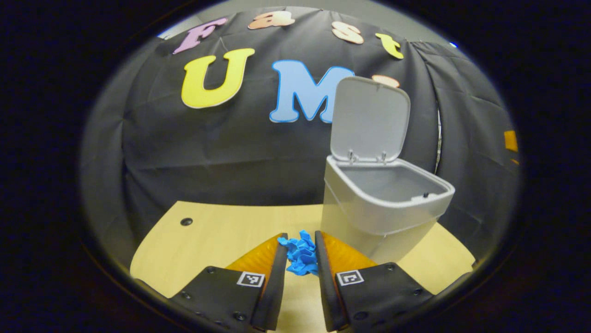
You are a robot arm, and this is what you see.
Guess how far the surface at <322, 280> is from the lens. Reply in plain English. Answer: The surface at <322, 280> sits 6.9 cm from the camera.
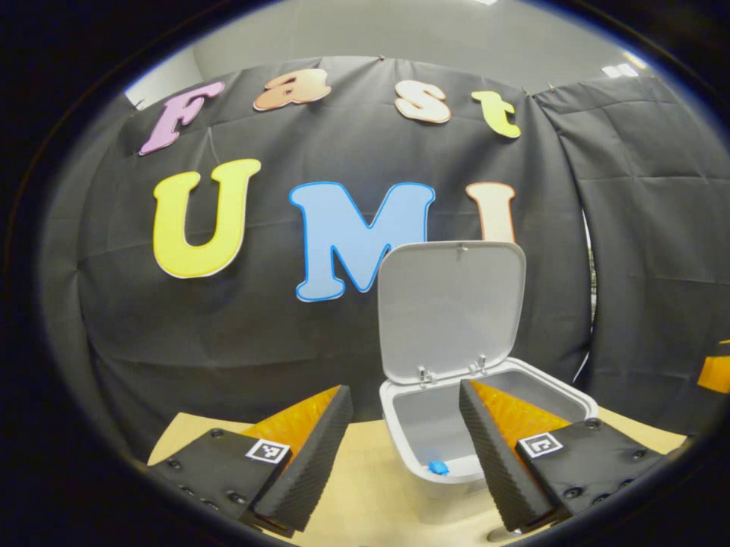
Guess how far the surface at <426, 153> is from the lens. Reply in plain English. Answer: The surface at <426, 153> sits 62.7 cm from the camera.
